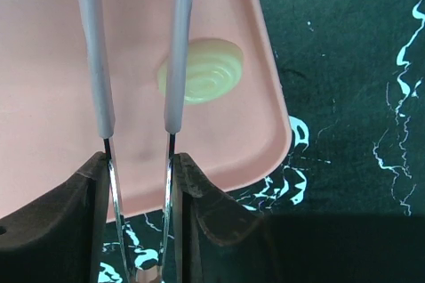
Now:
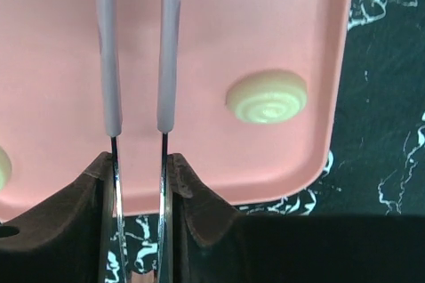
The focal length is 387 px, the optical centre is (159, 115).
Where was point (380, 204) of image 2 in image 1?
[383, 170]
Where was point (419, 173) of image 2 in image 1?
[416, 128]
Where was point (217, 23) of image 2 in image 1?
[114, 1]
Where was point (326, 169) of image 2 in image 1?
[304, 141]
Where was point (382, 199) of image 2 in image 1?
[384, 165]
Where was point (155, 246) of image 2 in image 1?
[151, 251]
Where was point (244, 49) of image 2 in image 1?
[155, 23]
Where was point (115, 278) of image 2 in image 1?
out of view
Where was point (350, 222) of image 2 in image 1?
on the gripper
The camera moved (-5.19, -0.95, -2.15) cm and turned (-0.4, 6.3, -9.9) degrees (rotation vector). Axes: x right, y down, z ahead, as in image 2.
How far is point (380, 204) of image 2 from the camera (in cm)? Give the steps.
Match in image 1: (383, 170)
Lens distortion: small
Corrected for the turn = (383, 170) rotated by (0.4, -6.3, 9.9) degrees = (318, 197)
Disparity in x = 318 - 380 = -62 px
Pixels from centre = 318 - 159 = 159 px
Depth = (focal length * move right - pixels from centre * move ahead) / disparity = (387 * (-5.19) - 159 * (-2.15)) / (-62) = (-2008.53 - (-341.85)) / (-62) = -1666.68 / (-62) = 26.9 cm
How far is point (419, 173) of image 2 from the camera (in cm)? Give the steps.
Match in image 1: (416, 128)
Lens distortion: small
Corrected for the turn = (416, 128) rotated by (0.4, -6.3, 9.9) degrees = (353, 162)
Disparity in x = 353 - 419 = -66 px
Pixels from centre = 353 - 159 = 194 px
Depth = (focal length * move right - pixels from centre * move ahead) / disparity = (387 * (-5.19) - 194 * (-2.15)) / (-66) = (-2008.53 - (-417.1)) / (-66) = -1591.43 / (-66) = 24.1 cm
